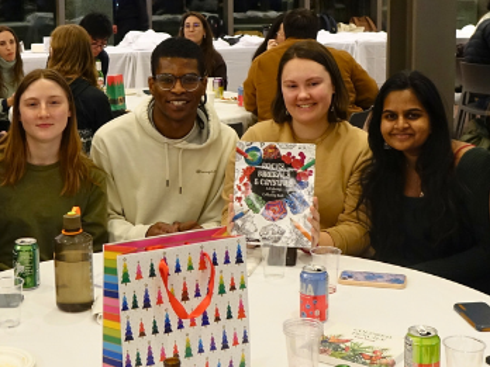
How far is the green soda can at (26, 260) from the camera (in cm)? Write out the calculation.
Edges: (27, 237), (26, 289)
True size: about 14.1 cm
Size in the image = sqrt((27 - 26)^2 + (289 - 237)^2) = 52 px
Focal length: about 950 px
Depth = focal length * true size / size in the image = 950 * 14.1 / 52 = 257.6 cm
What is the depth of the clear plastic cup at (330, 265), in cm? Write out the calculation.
Edges: (330, 246), (329, 294)
True size: about 12.2 cm
Size in the image = sqrt((330 - 329)^2 + (294 - 246)^2) = 48 px
Depth = focal length * true size / size in the image = 950 * 12.2 / 48 = 241.5 cm
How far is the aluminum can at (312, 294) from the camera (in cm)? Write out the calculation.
Edges: (314, 265), (314, 318)
True size: about 12.5 cm
Size in the image = 318 - 265 = 53 px
Depth = focal length * true size / size in the image = 950 * 12.5 / 53 = 224.1 cm
